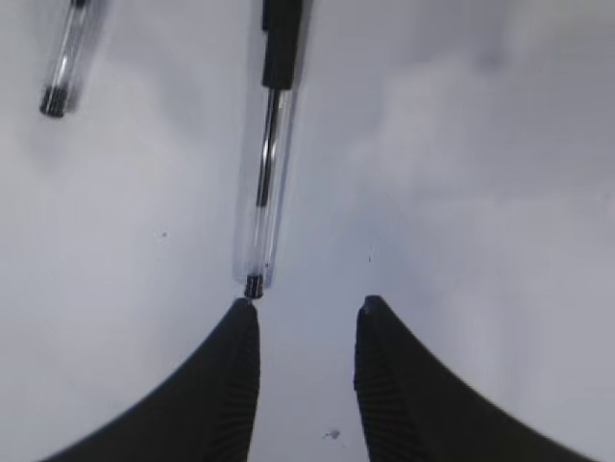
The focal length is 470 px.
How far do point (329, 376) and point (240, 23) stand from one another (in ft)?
0.50

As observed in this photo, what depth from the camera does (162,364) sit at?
21.6cm

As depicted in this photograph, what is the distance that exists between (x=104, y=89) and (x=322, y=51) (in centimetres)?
7.9

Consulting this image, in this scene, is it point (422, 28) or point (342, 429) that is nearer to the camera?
point (422, 28)

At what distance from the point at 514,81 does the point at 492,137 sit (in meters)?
0.02

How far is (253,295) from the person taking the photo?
19.3 cm

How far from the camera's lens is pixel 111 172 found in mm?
181

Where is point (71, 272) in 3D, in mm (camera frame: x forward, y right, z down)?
(200, -100, 25)

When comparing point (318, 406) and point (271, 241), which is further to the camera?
point (318, 406)

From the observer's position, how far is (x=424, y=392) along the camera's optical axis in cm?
7.6

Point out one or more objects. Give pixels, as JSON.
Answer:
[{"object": "clear-barrelled pen", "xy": [267, 184]}]

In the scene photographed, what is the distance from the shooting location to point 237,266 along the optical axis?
0.638 ft

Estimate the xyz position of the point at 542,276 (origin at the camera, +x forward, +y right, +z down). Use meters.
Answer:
(0.189, 0.092, 0.025)

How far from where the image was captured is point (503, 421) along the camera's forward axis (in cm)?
6.9

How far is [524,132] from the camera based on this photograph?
6.59 inches

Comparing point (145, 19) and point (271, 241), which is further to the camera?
point (271, 241)

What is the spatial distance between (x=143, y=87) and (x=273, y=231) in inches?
2.79

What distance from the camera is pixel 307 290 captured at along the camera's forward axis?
197 mm
